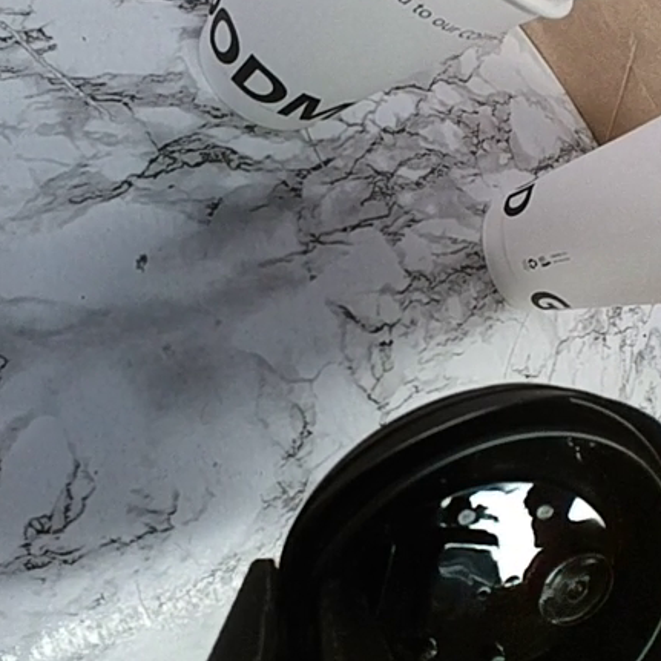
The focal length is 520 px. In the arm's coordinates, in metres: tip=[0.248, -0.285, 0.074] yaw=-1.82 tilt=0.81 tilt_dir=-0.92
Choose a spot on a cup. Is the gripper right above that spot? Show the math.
Cup: pixel (624, 226)
Going straight down, the gripper lands at: (181, 515)
Error right in the image ≈ 0.145 m
Error up in the image ≈ 0.096 m
Image right, in the arm's axes = (cos(yaw), sin(yaw)) = (cos(-1.82), sin(-1.82)) = (-0.247, -0.969)
Image up, in the arm's axes = (-sin(yaw), cos(yaw)) = (0.969, -0.247)
Move = error right × image right + error up × image up = 0.145 × (-0.247, -0.969) + 0.096 × (0.969, -0.247) = (0.057, -0.164) m
Goal = tip + move = (0.248, -0.285) + (0.057, -0.164) = (0.305, -0.449) m
Length of the move = √(0.057² + (-0.164)²) = 0.174 m
Lined up (within 0.02 m)? 0.174 ≥ 0.02, so no
